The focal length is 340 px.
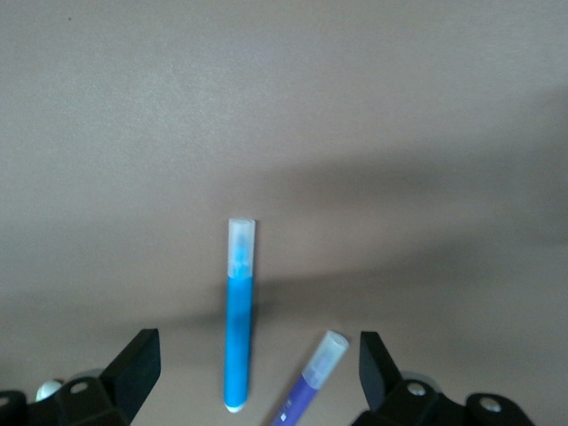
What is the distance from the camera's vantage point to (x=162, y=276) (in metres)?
0.223

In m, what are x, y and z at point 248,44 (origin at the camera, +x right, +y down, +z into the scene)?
(-0.022, -0.095, 0.192)

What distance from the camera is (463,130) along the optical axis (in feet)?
0.649

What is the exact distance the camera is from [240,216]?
0.213 metres

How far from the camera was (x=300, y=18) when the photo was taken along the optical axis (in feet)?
0.618

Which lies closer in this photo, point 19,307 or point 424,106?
point 424,106

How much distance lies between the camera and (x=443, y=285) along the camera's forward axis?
0.716 ft

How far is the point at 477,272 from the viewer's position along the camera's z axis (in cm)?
21.6

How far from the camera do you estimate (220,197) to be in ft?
0.692

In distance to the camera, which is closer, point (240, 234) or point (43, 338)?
point (240, 234)

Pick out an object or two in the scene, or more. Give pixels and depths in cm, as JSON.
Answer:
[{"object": "purple marker", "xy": [311, 385], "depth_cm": 22.6}, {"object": "blue marker", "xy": [238, 337], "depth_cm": 21.9}]

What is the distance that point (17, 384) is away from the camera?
24.5cm

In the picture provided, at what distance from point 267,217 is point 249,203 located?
0.55 inches

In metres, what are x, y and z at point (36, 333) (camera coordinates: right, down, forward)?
(-0.173, 0.082, 0.235)

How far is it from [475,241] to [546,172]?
0.186 ft

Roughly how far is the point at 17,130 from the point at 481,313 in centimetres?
31.3

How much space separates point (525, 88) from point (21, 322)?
0.352 metres

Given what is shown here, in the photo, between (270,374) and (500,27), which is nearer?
(500,27)
